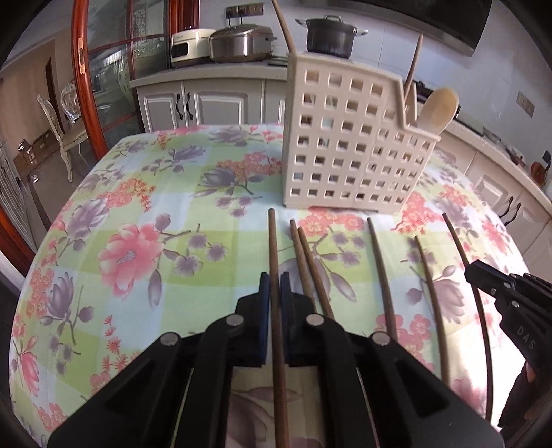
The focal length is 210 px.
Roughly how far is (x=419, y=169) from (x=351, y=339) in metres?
0.19

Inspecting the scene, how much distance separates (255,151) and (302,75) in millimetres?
188

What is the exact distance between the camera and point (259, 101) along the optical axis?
0.65m

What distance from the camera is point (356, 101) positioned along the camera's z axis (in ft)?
0.44

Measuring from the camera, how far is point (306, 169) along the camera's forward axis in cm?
18.1

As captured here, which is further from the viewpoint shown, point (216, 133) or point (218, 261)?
point (216, 133)

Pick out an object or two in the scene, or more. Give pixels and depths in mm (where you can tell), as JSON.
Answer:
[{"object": "chair", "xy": [65, 137]}, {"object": "cream slotted utensil basket", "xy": [345, 155], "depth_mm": 170}, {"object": "floral tablecloth", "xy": [137, 214], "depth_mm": 203}, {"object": "wooden spoon", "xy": [438, 108], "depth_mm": 129}, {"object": "rice cooker", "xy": [189, 47]}, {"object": "brown chopstick", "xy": [273, 241]}]

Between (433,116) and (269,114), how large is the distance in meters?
0.63

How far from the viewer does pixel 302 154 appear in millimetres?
171

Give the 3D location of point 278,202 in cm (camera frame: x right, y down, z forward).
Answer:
(0.3, -2.6, 22.6)

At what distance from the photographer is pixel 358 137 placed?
6.14 inches

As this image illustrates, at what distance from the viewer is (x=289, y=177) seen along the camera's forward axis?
18.9 centimetres

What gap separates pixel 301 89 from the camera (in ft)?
0.42

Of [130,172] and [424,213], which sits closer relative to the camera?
[424,213]

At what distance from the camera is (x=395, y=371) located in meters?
0.04

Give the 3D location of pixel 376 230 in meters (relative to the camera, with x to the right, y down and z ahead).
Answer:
(0.107, 0.004, 0.207)

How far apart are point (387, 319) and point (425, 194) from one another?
9.03 inches

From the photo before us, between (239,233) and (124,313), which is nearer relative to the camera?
(124,313)
